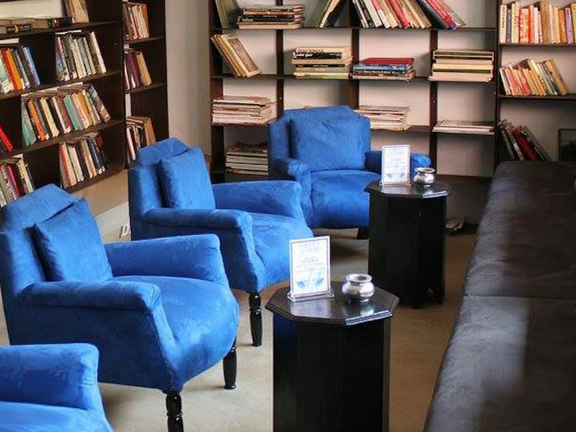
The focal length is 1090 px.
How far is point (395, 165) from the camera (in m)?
5.238
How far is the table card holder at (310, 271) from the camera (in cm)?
364.3
